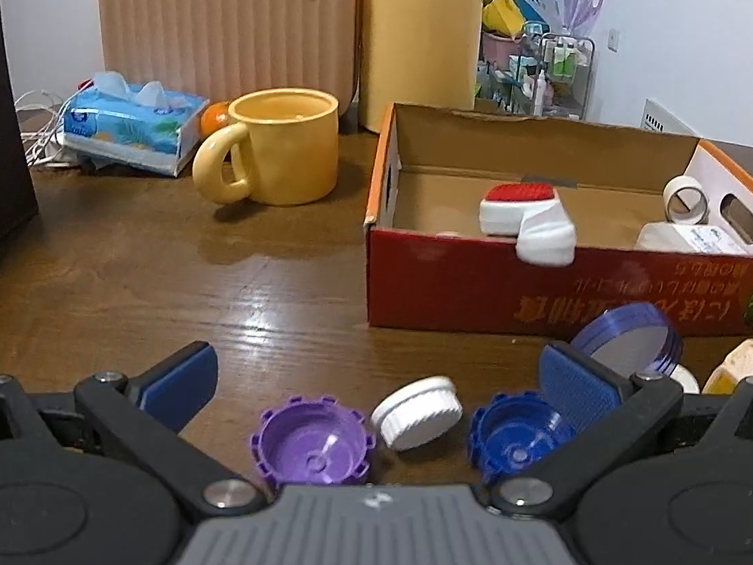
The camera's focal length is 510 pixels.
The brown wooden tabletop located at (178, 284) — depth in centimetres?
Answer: 32.9
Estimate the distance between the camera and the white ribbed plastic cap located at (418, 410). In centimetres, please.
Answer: 20.6
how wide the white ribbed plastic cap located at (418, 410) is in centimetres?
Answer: 4.0
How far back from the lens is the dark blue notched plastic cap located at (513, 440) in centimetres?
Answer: 22.6
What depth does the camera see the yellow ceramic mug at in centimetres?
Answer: 40.3
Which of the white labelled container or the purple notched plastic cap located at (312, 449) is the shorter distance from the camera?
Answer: purple notched plastic cap
